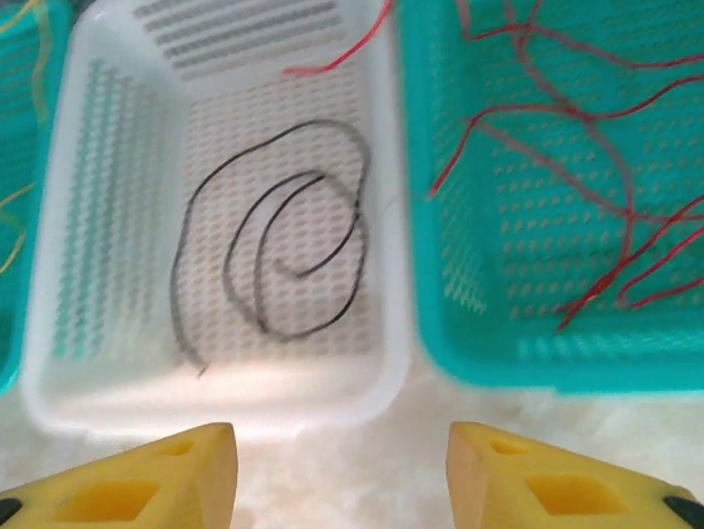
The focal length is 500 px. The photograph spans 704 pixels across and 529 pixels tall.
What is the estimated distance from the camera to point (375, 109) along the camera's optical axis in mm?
299

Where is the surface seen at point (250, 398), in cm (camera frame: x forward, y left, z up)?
(28.6, 5.9, -7.8)

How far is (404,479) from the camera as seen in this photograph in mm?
335

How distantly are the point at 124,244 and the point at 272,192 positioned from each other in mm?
129

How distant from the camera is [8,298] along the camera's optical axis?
0.484m

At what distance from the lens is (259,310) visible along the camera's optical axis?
393 millimetres

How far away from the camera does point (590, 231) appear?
33.6 centimetres

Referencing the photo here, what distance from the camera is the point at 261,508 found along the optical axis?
35.9cm

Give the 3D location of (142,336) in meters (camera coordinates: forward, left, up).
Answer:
(0.399, 0.172, -0.059)

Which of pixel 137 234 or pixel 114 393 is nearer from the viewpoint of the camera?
pixel 114 393

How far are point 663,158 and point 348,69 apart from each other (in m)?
0.252

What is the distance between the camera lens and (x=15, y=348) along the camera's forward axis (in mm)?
331

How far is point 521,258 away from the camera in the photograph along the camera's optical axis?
34.6 centimetres

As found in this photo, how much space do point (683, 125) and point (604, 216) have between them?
8.2 centimetres

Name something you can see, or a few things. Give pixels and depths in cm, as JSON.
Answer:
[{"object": "white basket", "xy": [63, 230], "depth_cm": 36.1}]

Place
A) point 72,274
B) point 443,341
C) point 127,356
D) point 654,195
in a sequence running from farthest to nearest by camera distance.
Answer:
point 127,356, point 72,274, point 654,195, point 443,341

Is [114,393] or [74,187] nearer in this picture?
[114,393]

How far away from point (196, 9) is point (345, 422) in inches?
13.93
